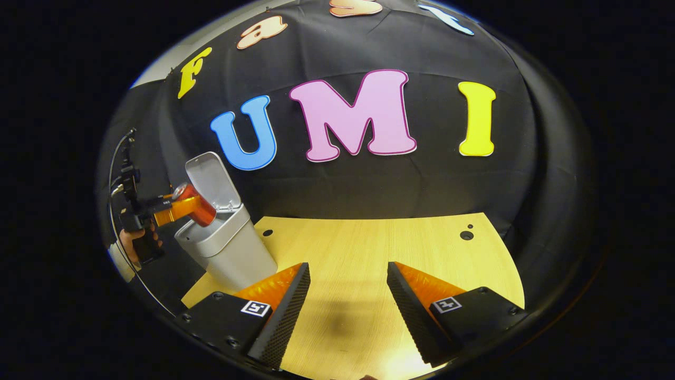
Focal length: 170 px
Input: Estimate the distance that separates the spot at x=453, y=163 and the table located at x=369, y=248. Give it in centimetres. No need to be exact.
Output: Around 44 centimetres.
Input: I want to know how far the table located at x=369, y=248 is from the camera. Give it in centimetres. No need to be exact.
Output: Depth: 55 centimetres.
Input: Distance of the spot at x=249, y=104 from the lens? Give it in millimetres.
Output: Estimated at 470 millimetres.
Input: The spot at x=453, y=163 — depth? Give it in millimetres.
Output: Roughly 459 millimetres from the viewpoint.
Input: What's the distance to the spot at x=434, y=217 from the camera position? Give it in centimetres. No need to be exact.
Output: It's 61 centimetres away.
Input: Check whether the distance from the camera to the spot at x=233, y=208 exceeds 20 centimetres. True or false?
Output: true
